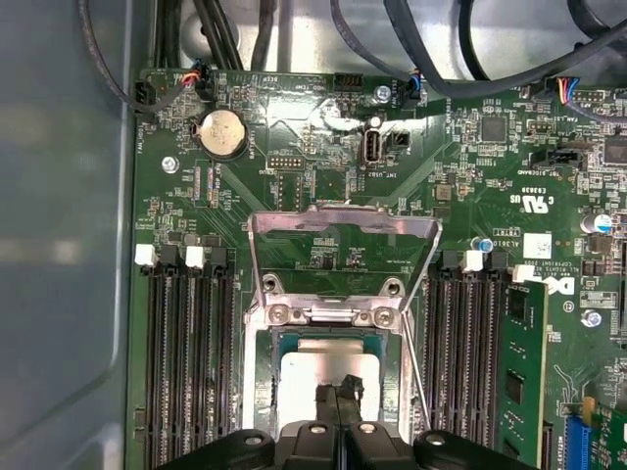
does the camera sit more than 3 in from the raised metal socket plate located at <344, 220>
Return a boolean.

True

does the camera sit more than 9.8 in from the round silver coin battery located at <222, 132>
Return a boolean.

False

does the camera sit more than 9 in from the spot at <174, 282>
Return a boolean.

False

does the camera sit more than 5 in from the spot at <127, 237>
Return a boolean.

True

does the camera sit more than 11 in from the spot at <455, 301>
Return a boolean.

False

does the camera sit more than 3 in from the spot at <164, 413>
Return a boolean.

True

